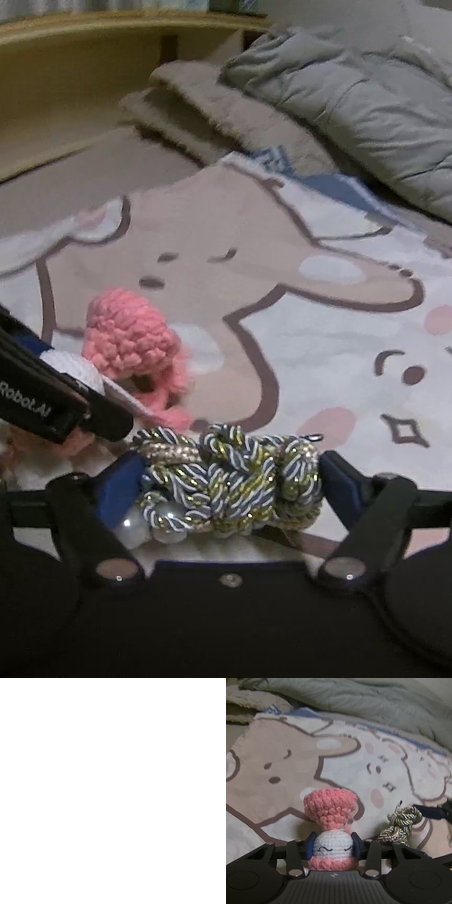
Operator: If you measured from the camera, would the spot at pixel (316, 721) or the cartoon blanket at (282, 775) be closer?
Robot: the cartoon blanket at (282, 775)
Operator: Give me the range from the camera to the spot at pixel (289, 817).
Robot: about 7.7 inches
Operator: For this image, determine the depth of the spot at pixel (334, 719).
Robot: about 15.9 inches
Operator: What distance is the spot at pixel (297, 780) from the camera at?
Robot: about 9.7 inches
Operator: I want to know how far the spot at pixel (373, 732) is from the camera.
Robot: about 16.1 inches
Operator: Report the depth value at the spot at pixel (292, 750).
Robot: about 11.5 inches
Operator: Not the pixel distance, the real one: how far is the cartoon blanket at (282, 775) from the spot at pixel (292, 750)?
Robot: about 3.2 inches
Operator: How far off is the spot at pixel (379, 771) from whoever took this picture?
Robot: about 11.9 inches
